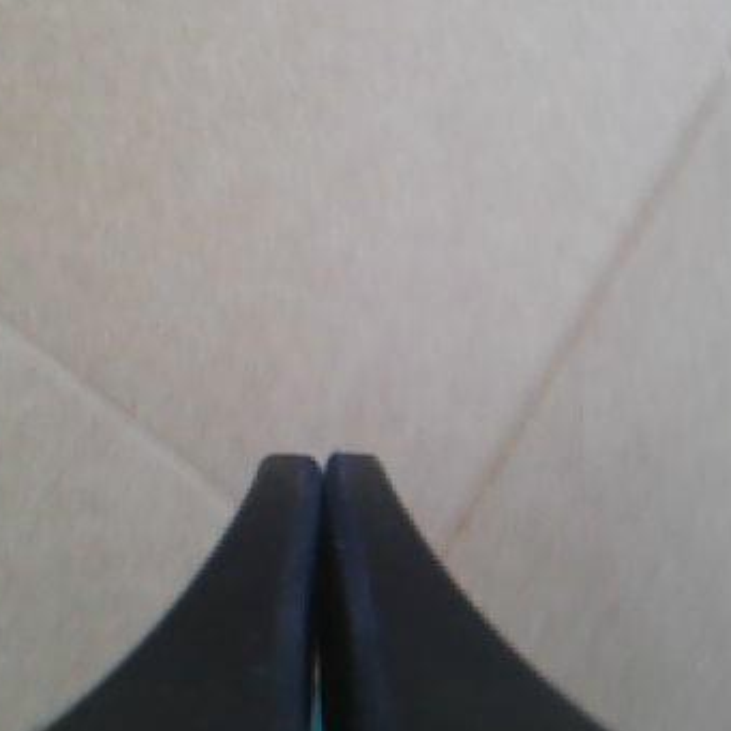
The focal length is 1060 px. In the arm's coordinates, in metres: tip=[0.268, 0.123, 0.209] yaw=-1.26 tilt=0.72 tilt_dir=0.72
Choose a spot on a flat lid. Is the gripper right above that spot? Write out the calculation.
Flat lid: at (335, 133)
Going straight down, the gripper lands at: (493, 552)
Gap right in the picture ≈ -0.035 m
Gap up in the picture ≈ 0.100 m
Picture right, in the arm's axes = (cos(yaw), sin(yaw)) = (cos(-1.26), sin(-1.26)) = (0.306, -0.952)
Picture up, in the arm's axes = (-sin(yaw), cos(yaw)) = (0.952, 0.306)
Move = gap right * picture right + gap up * picture up = -0.035 * (0.306, -0.952) + 0.100 * (0.952, 0.306) = (0.084, 0.064) m
Goal = tip + move = (0.268, 0.123) + (0.084, 0.064) = (0.352, 0.187) m
Distance to move = sqrt(0.084^2 + 0.064^2) = 0.106 m
Lined up (within 0.02 m)? 0.106 >= 0.02, so no
